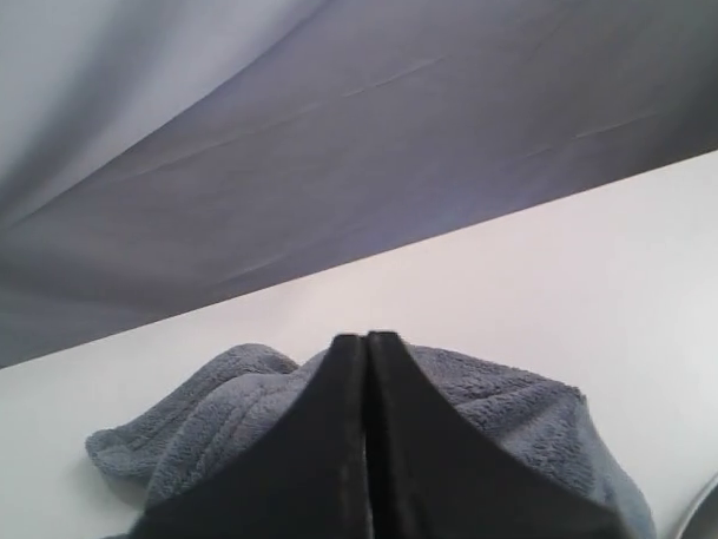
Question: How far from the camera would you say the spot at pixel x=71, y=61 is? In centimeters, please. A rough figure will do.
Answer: about 71 cm

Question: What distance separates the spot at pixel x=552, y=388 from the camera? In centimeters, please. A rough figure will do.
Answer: about 27 cm

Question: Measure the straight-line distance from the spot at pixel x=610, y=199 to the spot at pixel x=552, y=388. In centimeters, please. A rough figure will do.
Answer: about 24 cm

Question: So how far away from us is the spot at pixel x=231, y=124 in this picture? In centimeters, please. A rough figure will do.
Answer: about 80 cm

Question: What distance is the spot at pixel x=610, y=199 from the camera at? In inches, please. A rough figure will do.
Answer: about 18 in

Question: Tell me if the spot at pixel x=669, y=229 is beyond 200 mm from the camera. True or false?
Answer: true

